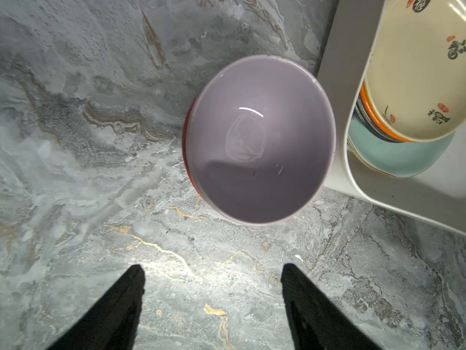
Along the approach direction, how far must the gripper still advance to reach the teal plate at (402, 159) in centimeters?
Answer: The teal plate at (402, 159) lies ahead of the gripper tips, along the gripper axis, by 15.4 centimeters.
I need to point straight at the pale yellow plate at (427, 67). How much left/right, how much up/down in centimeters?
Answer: To point right at the pale yellow plate at (427, 67), I need to shift 24.6 centimeters to the right and 8.0 centimeters up.
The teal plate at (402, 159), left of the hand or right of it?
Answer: Compared with the jaws, the teal plate at (402, 159) is off to the right.
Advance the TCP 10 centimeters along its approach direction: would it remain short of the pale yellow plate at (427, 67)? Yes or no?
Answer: yes
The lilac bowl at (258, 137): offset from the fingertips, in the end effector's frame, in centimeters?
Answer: The hand-frame displacement from the fingertips to the lilac bowl at (258, 137) is 4.6 centimeters to the right, 2.2 centimeters up and 12.4 centimeters forward.
